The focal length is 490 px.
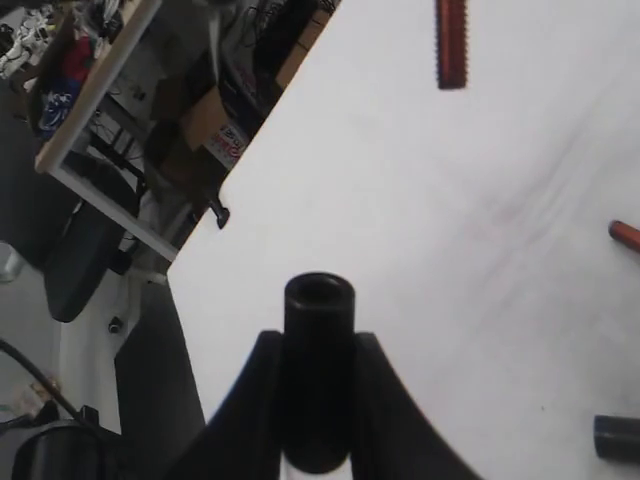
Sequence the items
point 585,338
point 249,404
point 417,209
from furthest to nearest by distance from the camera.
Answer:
point 417,209 → point 585,338 → point 249,404

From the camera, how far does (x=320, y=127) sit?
18.81 inches

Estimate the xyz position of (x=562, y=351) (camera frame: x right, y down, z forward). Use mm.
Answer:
(118, 66, 247)

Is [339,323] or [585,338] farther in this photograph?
[585,338]

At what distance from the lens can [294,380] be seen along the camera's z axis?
102 millimetres

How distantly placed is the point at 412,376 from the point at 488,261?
0.277 feet

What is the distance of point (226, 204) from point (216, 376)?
18.6 centimetres

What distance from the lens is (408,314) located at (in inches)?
12.79

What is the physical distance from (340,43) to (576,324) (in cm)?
36.2

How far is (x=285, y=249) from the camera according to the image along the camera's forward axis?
1.457ft

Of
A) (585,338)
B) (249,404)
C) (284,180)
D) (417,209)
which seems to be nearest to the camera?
(249,404)

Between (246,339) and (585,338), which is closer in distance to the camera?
(585,338)

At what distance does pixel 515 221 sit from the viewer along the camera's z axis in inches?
11.26

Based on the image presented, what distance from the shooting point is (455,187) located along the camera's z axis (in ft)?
1.079

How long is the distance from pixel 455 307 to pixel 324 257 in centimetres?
13.3

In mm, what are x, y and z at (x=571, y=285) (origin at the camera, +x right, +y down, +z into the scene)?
(125, 33, 253)

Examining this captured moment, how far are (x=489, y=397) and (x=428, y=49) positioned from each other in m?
0.268

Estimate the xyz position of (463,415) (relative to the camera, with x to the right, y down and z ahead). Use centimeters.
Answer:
(7.6, 10.8, 27.4)

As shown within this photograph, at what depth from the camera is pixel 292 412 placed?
105mm

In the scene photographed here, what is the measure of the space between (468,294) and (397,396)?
0.228 meters

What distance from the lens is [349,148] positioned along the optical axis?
43.6 centimetres

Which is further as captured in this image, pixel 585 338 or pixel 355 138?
pixel 355 138

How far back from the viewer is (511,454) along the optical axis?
0.248 m
